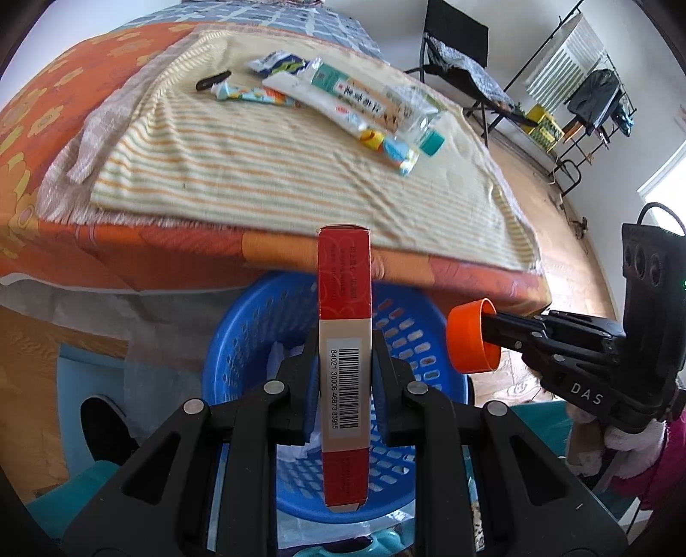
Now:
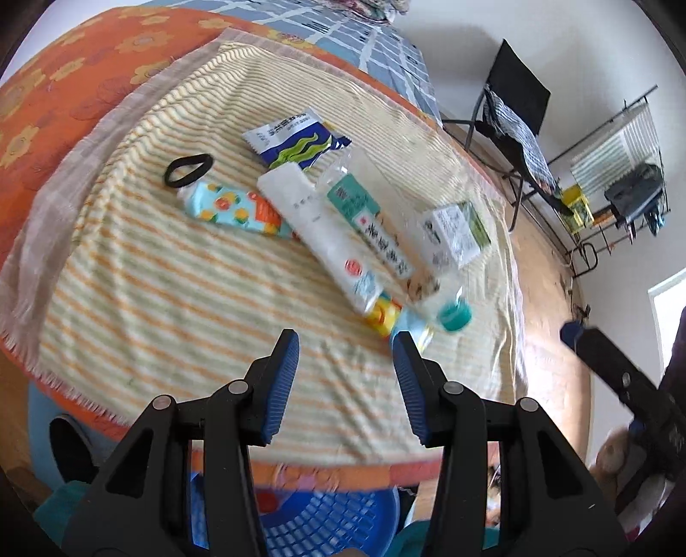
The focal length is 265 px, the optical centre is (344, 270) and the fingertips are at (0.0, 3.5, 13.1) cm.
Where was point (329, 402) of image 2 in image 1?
[351, 190]
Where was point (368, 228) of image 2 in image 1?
[345, 90]
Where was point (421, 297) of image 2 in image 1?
[398, 125]
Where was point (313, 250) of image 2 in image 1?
[312, 105]
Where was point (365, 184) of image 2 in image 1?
[334, 67]
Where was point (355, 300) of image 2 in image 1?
[349, 127]
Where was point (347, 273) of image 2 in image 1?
[339, 112]
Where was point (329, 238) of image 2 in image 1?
[321, 98]
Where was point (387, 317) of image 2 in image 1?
[376, 135]
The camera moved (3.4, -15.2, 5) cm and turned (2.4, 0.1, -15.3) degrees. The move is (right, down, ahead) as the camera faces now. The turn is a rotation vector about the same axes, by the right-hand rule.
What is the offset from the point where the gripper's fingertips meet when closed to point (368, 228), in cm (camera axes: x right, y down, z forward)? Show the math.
Match in image 1: (345, 90)
Lens distortion: too large to triangulate
Depth ~ 20.6 cm
Right of the camera = (x - centre x) * depth / focal length = (368 - 344) * 20.6 / 265 = 1.9 cm
Down from the camera = (y - centre y) * depth / focal length = (228 - 270) * 20.6 / 265 = -3.3 cm
From the fingertips = (right, down, depth) - fingertips = (1.9, -3.3, 20.6) - (0.0, 3.5, 13.1) = (1.9, -6.8, 7.5) cm
Between the fingers? no
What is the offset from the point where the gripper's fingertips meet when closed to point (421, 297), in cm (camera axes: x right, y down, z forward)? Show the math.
Match in image 1: (398, 125)
Lens distortion: too large to triangulate
Depth ~ 21.5 cm
Right of the camera ~ 6.5 cm
Down from the camera ~ 2.2 cm
From the fingertips = (right, down, depth) - fingertips = (6.5, 2.2, 21.5) - (0.0, 3.5, 13.1) = (6.5, -1.3, 8.4) cm
Between the fingers? no
